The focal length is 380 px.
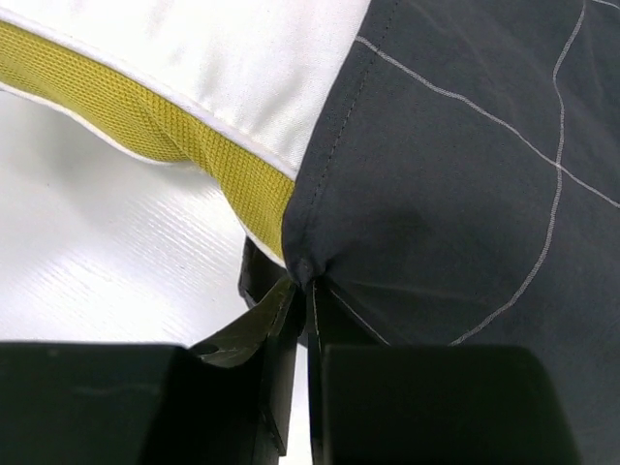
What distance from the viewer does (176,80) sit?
4.43 inches

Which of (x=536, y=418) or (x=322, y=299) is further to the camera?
(x=322, y=299)

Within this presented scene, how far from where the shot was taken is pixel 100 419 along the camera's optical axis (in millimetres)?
31

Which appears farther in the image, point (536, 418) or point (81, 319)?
point (81, 319)

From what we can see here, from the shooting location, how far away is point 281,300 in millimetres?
117

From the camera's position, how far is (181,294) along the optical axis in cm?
32.8

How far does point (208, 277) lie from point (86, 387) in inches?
12.11

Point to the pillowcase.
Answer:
(466,195)

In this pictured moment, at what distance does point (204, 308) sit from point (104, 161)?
0.503 feet

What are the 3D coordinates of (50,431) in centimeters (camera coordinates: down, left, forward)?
(1.6, 2.1, 2.9)

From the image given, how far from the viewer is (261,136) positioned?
119 millimetres

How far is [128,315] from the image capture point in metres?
0.327

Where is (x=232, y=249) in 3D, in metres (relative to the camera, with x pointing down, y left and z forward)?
(0.017, 0.074, 0.328)

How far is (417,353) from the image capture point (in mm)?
35

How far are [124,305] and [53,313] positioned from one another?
6.2cm

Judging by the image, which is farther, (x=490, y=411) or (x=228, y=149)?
(x=228, y=149)

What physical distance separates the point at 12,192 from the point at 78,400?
383 mm

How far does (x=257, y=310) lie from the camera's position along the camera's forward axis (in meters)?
0.100
